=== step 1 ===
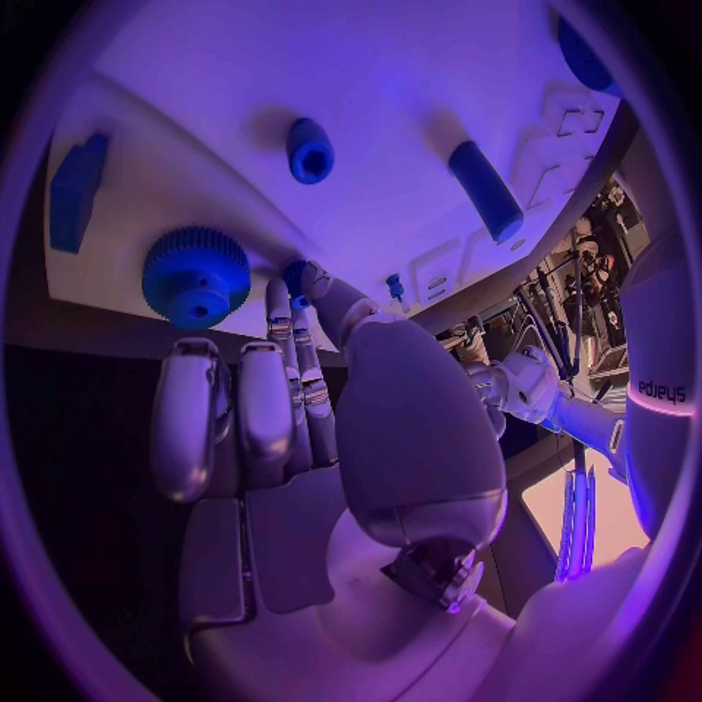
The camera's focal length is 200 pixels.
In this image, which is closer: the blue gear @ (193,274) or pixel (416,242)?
blue gear @ (193,274)
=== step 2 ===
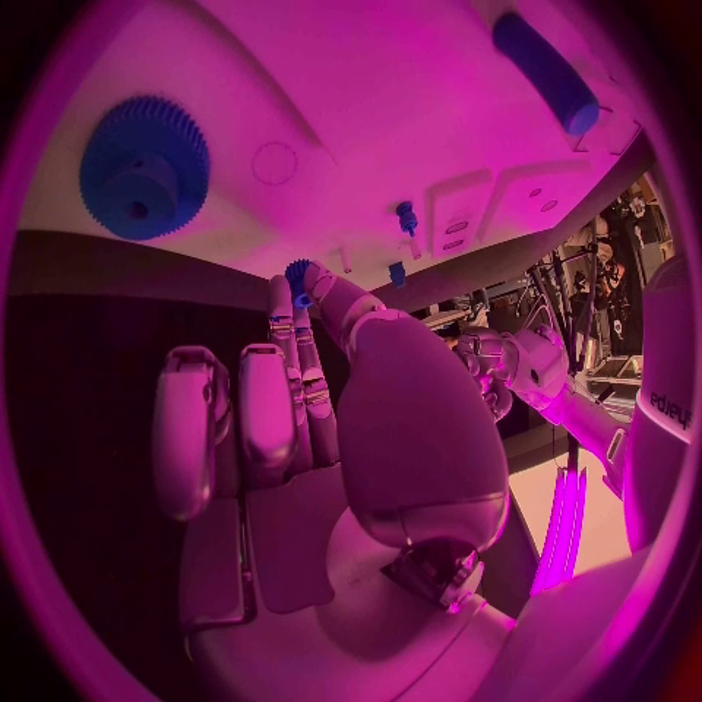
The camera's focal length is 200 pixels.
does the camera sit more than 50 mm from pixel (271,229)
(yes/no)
Yes.
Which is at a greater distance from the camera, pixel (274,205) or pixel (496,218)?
pixel (496,218)
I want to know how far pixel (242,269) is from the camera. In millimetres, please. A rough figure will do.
157
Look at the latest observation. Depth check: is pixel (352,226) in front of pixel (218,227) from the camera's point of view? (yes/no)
No.
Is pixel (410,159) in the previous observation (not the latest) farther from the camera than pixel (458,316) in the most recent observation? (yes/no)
No.
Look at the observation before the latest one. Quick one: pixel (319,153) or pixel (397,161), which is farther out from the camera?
pixel (397,161)
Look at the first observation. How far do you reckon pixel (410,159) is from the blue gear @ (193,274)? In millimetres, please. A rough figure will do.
106
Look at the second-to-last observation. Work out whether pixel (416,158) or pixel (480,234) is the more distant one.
pixel (480,234)
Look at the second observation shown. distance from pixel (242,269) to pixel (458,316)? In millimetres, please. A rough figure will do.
1654
